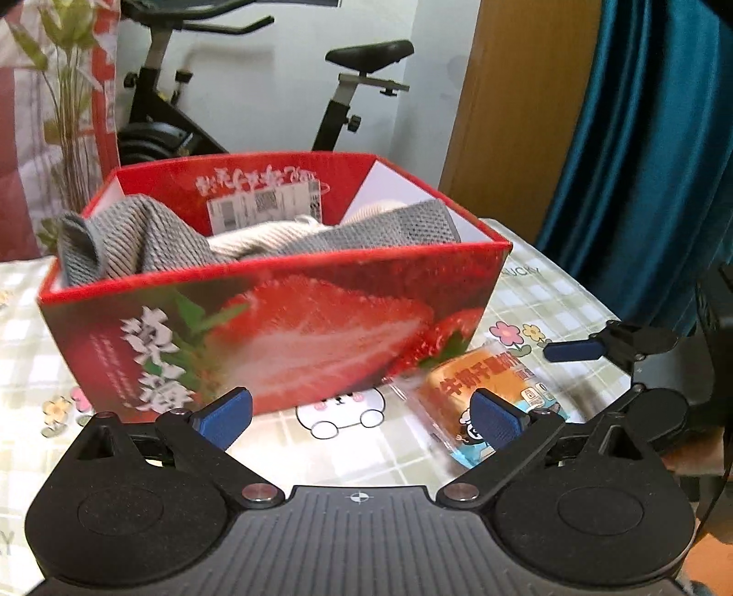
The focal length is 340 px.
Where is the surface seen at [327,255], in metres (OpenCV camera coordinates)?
(-0.017, -0.028, 0.170)

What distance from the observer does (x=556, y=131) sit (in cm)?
63.8

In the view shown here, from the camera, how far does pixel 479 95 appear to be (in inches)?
23.02

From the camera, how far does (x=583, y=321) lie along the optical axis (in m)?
0.391

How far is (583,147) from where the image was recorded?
0.632 meters

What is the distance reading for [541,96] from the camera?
581 millimetres

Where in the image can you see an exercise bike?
[193, 119]

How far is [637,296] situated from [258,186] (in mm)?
775

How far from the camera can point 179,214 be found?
0.320 m

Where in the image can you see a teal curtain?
(651, 138)

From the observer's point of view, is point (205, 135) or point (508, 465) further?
point (205, 135)

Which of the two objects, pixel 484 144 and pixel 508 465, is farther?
pixel 484 144

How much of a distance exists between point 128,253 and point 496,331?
0.340 meters

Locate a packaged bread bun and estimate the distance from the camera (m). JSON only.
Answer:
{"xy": [458, 376], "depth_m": 0.241}

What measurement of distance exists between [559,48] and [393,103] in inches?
27.73

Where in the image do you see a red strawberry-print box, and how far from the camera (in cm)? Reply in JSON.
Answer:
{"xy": [284, 321], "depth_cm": 18.3}

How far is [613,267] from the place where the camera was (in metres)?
0.663

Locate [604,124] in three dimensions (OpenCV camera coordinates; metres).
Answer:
(0.598, -0.456, 0.585)

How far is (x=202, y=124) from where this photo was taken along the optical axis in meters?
1.013

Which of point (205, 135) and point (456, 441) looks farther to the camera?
point (205, 135)

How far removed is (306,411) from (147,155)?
96.3 centimetres
